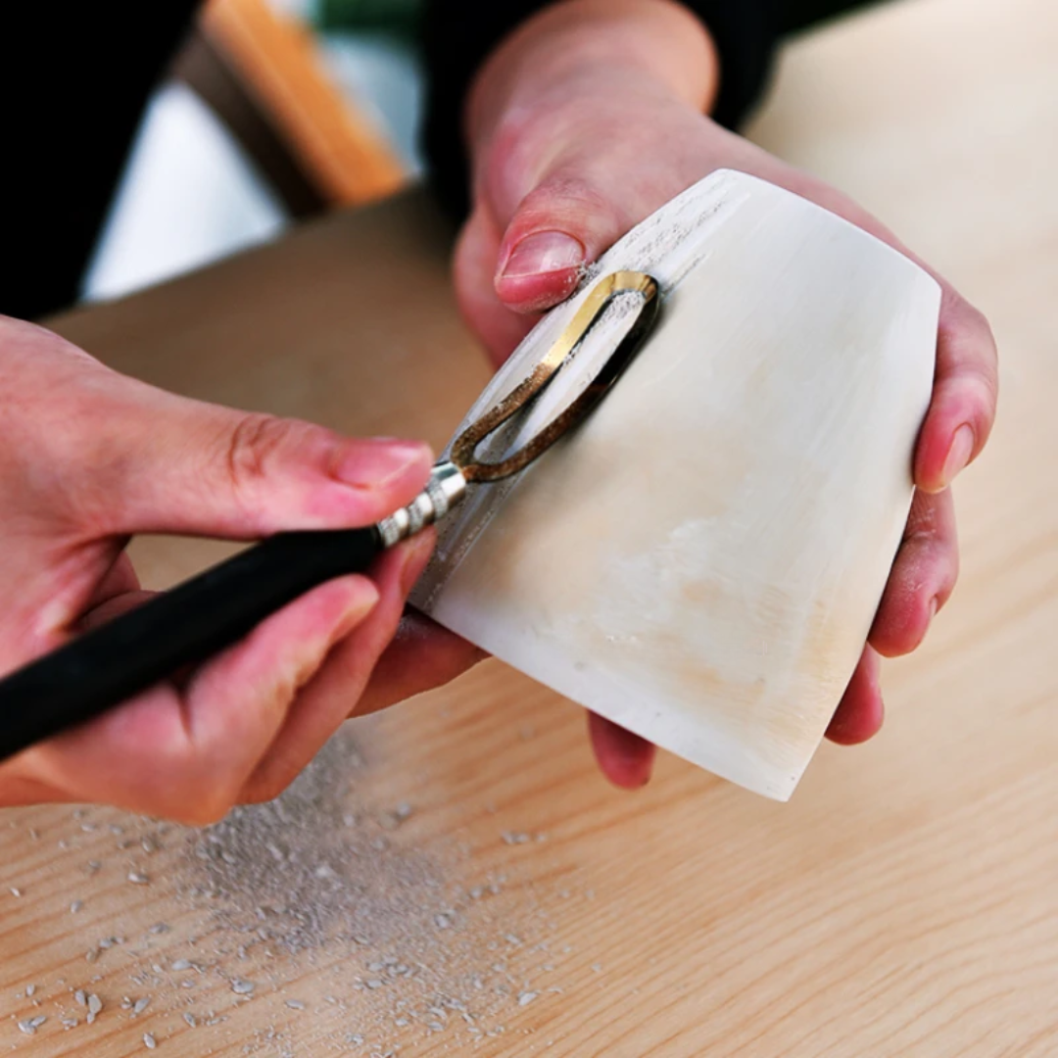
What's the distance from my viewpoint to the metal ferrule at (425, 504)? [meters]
Roughly 0.300 meters.

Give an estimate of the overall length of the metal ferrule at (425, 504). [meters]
Roughly 0.019 meters.

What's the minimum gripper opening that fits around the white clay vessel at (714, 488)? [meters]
Roughly 0.078 meters.

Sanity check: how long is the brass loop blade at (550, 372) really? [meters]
Roughly 0.050 meters.

